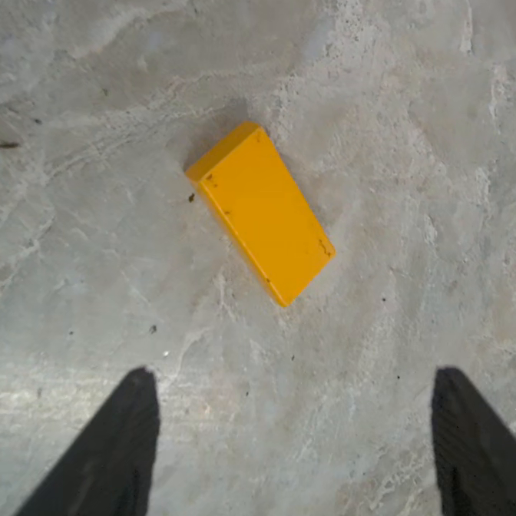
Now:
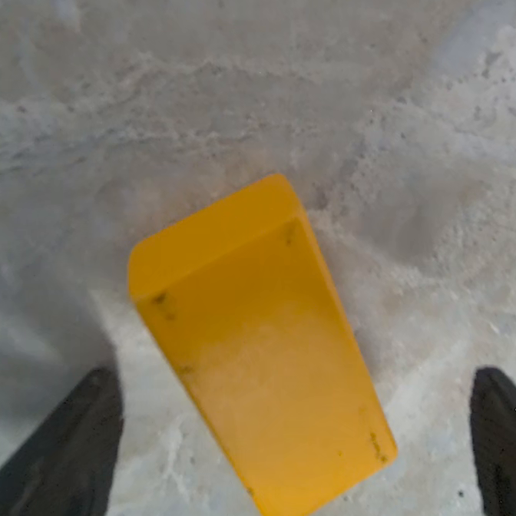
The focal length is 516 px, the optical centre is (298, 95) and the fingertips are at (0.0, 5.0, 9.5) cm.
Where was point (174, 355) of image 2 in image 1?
[220, 206]
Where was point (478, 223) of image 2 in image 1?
[346, 131]
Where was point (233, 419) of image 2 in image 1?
[251, 237]
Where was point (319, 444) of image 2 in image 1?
[296, 248]
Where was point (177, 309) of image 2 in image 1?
[218, 181]
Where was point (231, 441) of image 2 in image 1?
[251, 250]
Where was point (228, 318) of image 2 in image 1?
[241, 183]
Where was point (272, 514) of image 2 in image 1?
[279, 294]
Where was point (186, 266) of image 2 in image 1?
[218, 160]
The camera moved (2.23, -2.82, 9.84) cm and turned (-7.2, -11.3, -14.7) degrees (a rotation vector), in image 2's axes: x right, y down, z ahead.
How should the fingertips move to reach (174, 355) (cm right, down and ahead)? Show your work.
Same point in image 1: (220, 206)
Lens distortion: small
With the camera's turn undone = (220, 206) rotated by (7.2, 11.3, 14.7) degrees = (305, 129)
Shift in y = 129 - 355 = -226 px
Pixels from centre = 129 - 95 = 34 px
Depth = (focal length * move down - pixels from centre * move ahead) / shift = (516 * (-2.82) - 34 * 9.84) / (-226) = (-1455.12 - 334.56) / (-226) = -1789.68 / (-226) = 7.9 cm
Right of the camera ≈ -1.9 cm
Down from the camera ≈ 3.8 cm
Offset = (right, down, depth) - fingertips = (-1.9, 3.8, 7.9) - (0.0, 5.0, 9.5) = (-1.9, -1.2, -1.6) cm
Between the fingers? no
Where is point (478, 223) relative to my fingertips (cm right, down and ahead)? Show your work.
Same point in image 1: (346, 131)
Lens distortion: small
With the camera's turn undone = (346, 131) rotated by (7.2, 11.3, 14.7) degrees = (448, 91)
Shift in y = 91 - 223 = -132 px
Pixels from centre = 91 - 95 = -4 px
Depth = (focal length * move down - pixels from centre * move ahead) / shift = (516 * (-2.82) - (-4) * 9.84) / (-132) = (-1455.12 - (-39.36)) / (-132) = -1415.76 / (-132) = 10.7 cm
Right of the camera ≈ 3.8 cm
Down from the camera ≈ 2.5 cm
Offset = (right, down, depth) - fingertips = (3.8, 2.5, 10.7) - (0.0, 5.0, 9.5) = (3.8, -2.5, 1.2) cm
Between the fingers? no
